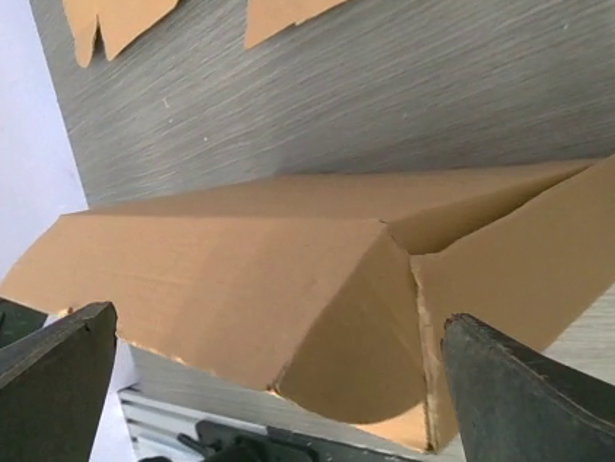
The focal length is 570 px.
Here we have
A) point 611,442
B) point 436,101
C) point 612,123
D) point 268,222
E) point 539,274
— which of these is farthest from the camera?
point 436,101

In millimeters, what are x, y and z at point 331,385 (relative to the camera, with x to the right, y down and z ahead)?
(6, 42, 153)

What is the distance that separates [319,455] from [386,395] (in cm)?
38.2

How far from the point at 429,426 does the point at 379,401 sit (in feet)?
0.079

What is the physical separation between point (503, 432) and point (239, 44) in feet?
1.348

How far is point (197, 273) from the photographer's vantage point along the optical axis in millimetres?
202

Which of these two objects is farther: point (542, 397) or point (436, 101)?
point (436, 101)

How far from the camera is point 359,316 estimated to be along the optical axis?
0.520ft

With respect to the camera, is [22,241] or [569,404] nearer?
[569,404]

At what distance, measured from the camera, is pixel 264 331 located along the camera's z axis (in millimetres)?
159

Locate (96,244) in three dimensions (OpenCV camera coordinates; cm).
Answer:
(-10.4, 0.7, 27.8)

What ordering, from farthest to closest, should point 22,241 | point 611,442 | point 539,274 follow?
1. point 22,241
2. point 539,274
3. point 611,442

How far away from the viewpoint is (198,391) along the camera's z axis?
644 mm

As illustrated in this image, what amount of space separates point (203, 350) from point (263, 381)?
0.031 m

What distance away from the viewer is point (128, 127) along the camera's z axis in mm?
616

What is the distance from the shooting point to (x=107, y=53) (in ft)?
1.954

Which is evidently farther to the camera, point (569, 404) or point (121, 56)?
point (121, 56)

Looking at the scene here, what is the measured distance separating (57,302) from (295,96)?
243 millimetres

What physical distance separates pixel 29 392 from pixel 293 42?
36.4 centimetres

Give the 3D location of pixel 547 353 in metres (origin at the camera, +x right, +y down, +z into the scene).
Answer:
(0.141, 0.072, 0.337)

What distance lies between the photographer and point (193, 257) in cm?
21.2

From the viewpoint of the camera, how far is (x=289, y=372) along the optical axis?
0.145 metres

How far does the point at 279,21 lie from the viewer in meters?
0.395
